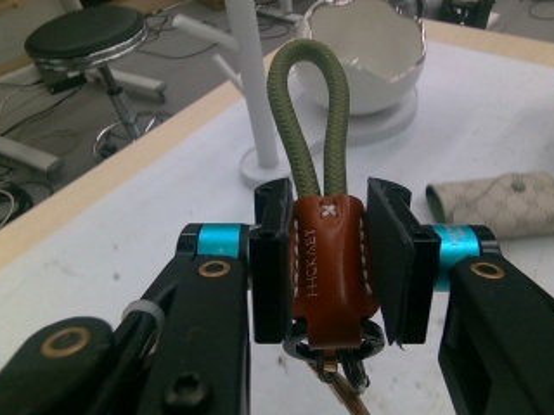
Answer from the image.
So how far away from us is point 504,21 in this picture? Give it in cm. 192.9 cm
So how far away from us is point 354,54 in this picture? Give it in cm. 42.2 cm
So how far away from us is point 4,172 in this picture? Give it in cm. 145.9 cm
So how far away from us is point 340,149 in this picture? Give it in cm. 11.5 cm
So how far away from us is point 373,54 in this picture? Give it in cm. 41.5 cm
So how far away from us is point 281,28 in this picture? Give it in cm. 214.6 cm
